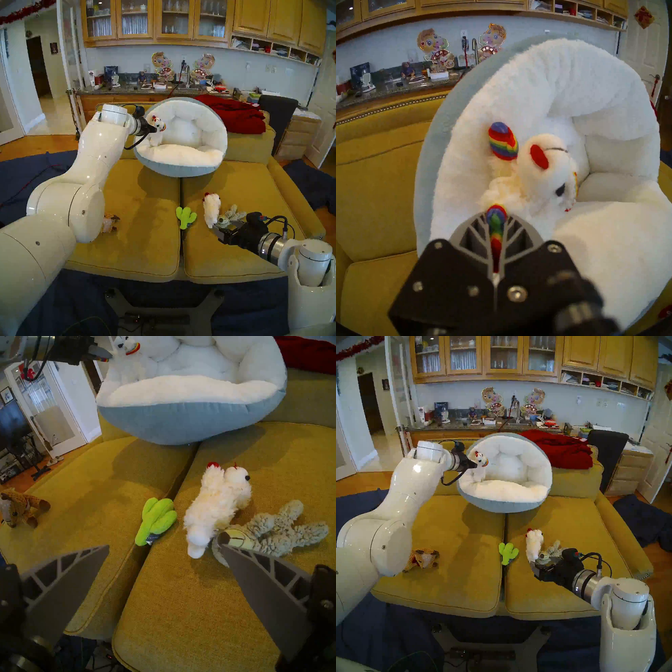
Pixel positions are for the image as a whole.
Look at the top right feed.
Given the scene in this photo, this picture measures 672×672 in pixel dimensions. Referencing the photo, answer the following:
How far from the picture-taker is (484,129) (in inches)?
5.77

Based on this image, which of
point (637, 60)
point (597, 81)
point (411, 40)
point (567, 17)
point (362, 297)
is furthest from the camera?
point (637, 60)

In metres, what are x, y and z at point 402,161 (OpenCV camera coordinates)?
(-0.235, -0.014, 0.361)

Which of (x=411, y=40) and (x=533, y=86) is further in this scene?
(x=411, y=40)

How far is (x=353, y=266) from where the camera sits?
350 mm

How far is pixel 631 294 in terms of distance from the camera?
14.2 centimetres

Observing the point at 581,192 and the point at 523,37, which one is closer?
the point at 581,192

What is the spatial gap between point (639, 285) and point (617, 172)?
278mm

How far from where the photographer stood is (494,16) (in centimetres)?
134.4

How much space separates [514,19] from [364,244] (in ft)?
6.62

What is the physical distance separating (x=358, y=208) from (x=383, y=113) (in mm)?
312

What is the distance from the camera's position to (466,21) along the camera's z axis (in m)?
1.29

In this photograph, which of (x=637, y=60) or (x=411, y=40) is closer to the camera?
(x=411, y=40)

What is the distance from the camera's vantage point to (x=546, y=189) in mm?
128

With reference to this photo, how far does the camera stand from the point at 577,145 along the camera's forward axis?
16.29 inches

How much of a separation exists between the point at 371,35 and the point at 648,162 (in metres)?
1.97

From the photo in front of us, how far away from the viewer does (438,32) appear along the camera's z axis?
1268 mm

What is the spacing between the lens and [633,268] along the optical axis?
15.9 cm

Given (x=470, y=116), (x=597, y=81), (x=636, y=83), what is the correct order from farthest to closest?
(x=636, y=83)
(x=597, y=81)
(x=470, y=116)

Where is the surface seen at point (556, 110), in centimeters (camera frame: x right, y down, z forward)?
(8.6, -9.3, 26.2)

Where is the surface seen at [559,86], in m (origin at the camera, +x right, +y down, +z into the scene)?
(0.067, -0.096, 0.189)

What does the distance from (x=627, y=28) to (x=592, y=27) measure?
1.882 feet

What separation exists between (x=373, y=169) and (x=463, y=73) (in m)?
1.15
